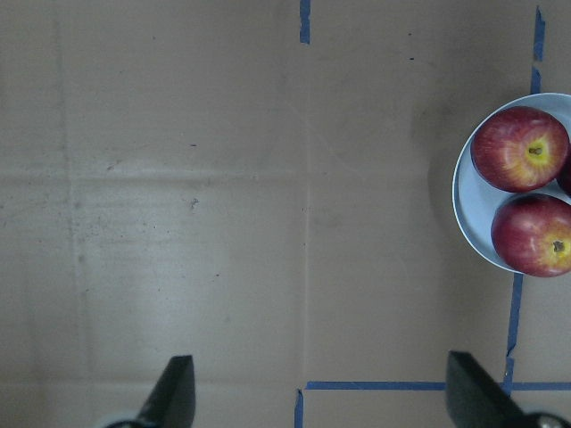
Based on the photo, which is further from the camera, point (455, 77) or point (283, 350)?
point (283, 350)

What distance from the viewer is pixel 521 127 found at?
36.0 cm

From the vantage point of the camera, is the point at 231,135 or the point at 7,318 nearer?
the point at 231,135

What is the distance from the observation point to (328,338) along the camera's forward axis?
1.519 feet

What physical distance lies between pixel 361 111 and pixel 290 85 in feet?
0.255

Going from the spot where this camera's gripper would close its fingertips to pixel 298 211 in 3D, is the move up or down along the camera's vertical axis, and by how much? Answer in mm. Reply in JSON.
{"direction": "up", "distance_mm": 62}

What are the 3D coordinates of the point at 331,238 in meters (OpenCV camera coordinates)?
(0.048, 0.025, 0.446)

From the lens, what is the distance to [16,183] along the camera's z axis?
439 millimetres

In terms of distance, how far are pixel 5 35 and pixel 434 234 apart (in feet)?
1.602

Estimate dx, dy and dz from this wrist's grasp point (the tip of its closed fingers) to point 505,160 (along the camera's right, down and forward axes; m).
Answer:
(0.181, -0.107, 0.204)

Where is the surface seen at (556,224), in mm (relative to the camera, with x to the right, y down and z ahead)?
(244, 8, 374)

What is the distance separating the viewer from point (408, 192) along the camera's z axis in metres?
0.438

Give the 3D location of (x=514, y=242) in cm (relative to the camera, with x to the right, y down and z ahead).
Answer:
(21.5, 2.5, 39.0)

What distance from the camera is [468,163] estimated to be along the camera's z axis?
422 millimetres

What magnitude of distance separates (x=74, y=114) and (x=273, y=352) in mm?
332

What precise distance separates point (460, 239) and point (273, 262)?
203 mm

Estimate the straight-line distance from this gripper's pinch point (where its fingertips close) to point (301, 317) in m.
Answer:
0.304

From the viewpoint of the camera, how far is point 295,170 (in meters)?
0.435

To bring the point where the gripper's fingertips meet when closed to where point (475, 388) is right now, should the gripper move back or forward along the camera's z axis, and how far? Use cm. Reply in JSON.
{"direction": "back", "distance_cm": 3.8}

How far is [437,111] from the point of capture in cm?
42.5

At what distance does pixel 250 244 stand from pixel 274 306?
7.4 centimetres

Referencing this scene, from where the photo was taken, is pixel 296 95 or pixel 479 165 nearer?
pixel 479 165

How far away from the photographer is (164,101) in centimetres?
42.5

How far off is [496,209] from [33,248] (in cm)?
49.7

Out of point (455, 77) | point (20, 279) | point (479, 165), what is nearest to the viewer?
point (479, 165)

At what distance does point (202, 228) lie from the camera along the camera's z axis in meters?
0.445

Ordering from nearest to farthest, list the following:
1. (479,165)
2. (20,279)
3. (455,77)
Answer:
(479,165) < (455,77) < (20,279)
